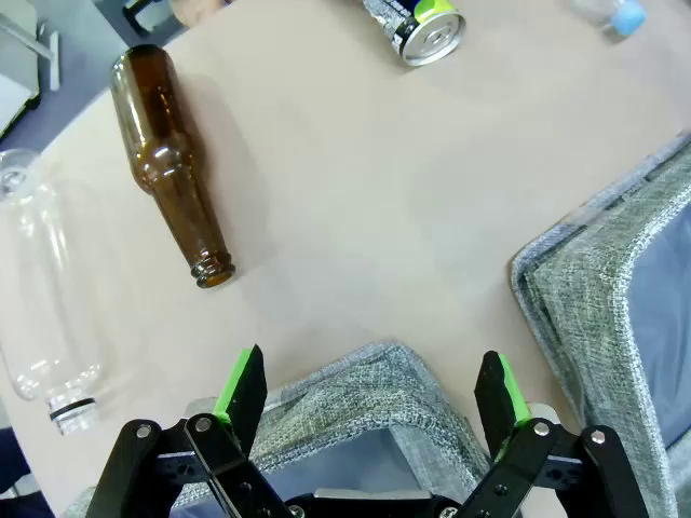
**At what distance from the camera does the spot at (591, 81) appear?**
23.1 centimeters

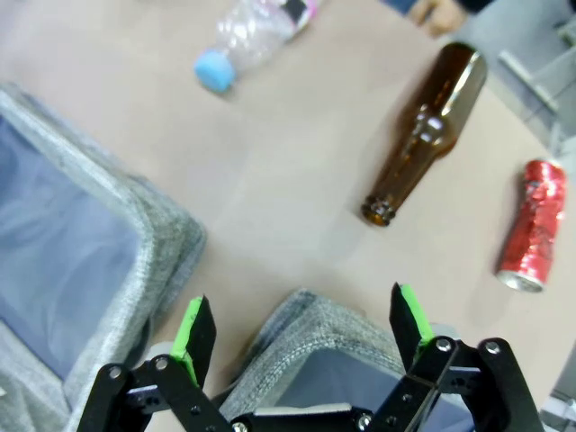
**At what distance from the camera does the tan table at pixel (297, 180) appear?**
25.5 centimeters

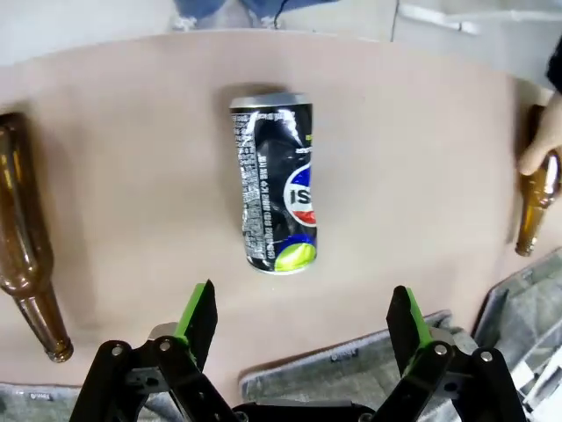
**At what distance from the camera does the spot at (120, 318) appear?**
20.9 centimeters

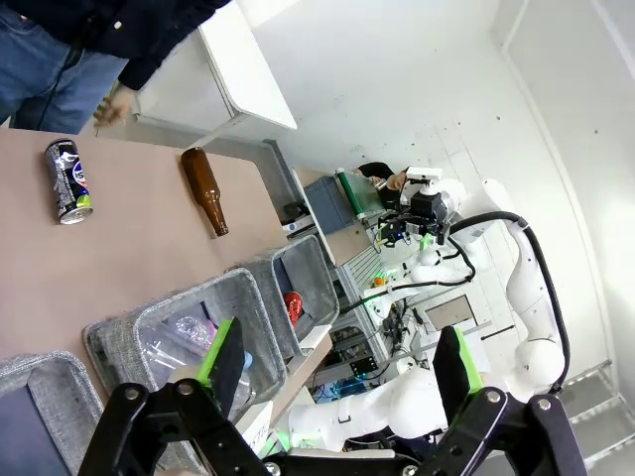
**At what distance from the camera does the spot at (216, 391) appear?**
10.9 centimeters

